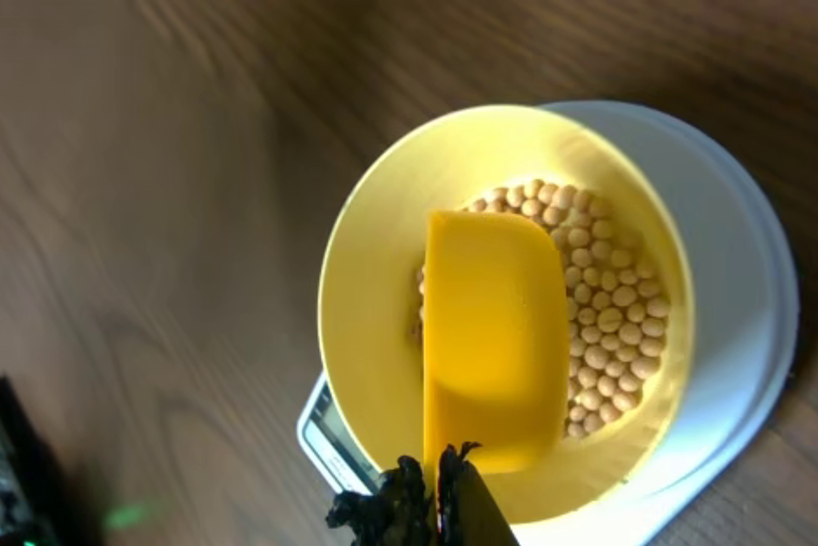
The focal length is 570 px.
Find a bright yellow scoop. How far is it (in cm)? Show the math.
Pixel: (495, 296)
Edge pixels: (496, 214), (496, 472)
Size in pixels = 472 - 214 = 258 px
Actual size ≈ 5.4 cm
Depth = focal length × actual size / size in pixels = 570 × 5.4 / 258 = 11.9 cm
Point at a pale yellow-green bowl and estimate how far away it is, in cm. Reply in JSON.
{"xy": [492, 146], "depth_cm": 17.2}
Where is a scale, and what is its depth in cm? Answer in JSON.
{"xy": [735, 240], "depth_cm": 16.2}
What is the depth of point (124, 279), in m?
0.427
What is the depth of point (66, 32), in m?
0.481
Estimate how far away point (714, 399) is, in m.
0.166
